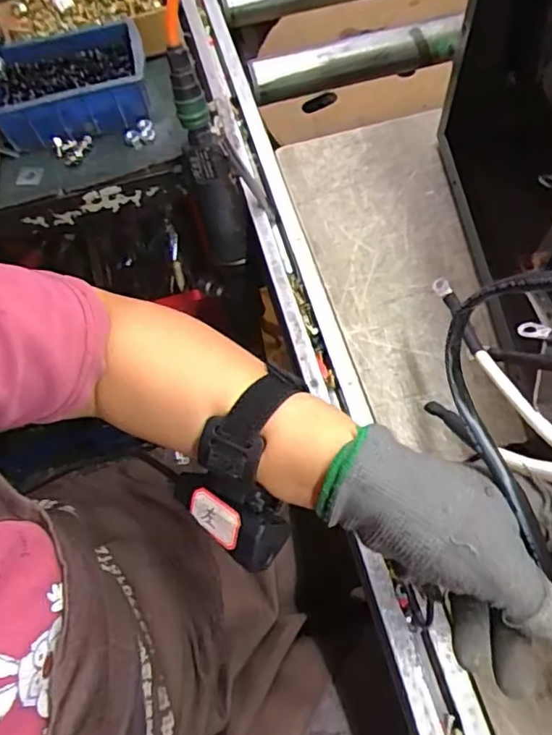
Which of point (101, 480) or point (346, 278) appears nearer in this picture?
point (346, 278)

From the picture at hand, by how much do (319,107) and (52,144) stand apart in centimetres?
41.1

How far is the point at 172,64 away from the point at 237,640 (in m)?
0.464

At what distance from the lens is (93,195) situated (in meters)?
0.515

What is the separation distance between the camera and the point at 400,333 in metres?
0.457

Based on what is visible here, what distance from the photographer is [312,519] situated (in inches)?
20.52

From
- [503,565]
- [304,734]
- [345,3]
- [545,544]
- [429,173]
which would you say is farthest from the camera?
[345,3]

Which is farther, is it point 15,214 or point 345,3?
point 345,3

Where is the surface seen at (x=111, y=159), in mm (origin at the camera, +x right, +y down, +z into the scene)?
(-149, -189, 523)

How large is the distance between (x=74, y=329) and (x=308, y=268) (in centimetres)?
24.4

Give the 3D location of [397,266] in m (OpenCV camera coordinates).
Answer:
(0.103, -0.086, 0.485)

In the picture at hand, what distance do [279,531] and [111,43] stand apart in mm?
463

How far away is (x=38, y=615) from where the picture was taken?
0.242 meters

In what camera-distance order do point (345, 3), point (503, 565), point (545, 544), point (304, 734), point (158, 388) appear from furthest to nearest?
point (345, 3)
point (304, 734)
point (158, 388)
point (545, 544)
point (503, 565)

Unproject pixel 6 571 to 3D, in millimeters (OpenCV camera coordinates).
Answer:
(-105, 79, 233)

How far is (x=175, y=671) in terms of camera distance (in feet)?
1.397

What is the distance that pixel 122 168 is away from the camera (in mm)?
513

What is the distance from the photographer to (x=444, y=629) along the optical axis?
0.371 metres

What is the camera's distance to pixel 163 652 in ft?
1.398

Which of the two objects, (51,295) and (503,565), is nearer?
(503,565)

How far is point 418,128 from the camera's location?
1.788ft

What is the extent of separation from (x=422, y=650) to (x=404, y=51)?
0.598m

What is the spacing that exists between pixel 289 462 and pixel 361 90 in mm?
658
